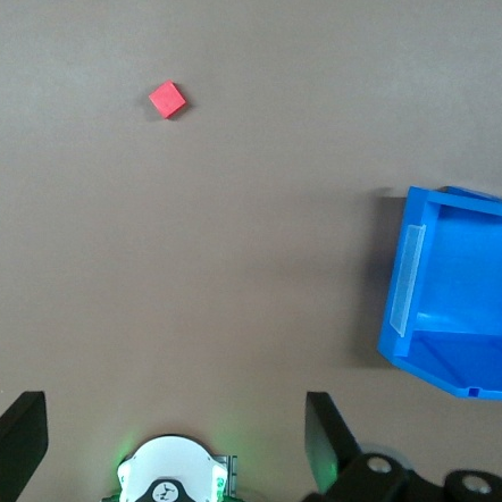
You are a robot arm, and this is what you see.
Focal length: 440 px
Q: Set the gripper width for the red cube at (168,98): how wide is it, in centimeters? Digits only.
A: 3.9
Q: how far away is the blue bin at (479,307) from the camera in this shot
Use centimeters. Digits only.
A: 64.7
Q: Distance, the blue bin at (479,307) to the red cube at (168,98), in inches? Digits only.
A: 21.2
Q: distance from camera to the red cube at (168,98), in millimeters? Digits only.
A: 560
